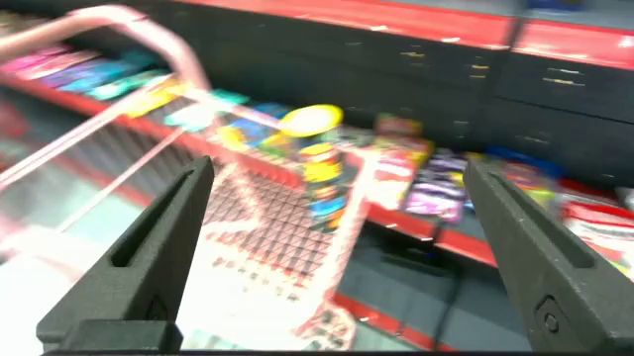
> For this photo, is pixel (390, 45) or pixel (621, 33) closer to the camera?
pixel (621, 33)
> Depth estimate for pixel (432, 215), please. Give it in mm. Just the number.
676
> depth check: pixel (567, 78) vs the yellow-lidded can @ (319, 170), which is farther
pixel (567, 78)
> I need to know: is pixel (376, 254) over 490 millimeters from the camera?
yes
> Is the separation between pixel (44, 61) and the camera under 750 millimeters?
no
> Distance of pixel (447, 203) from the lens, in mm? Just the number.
695
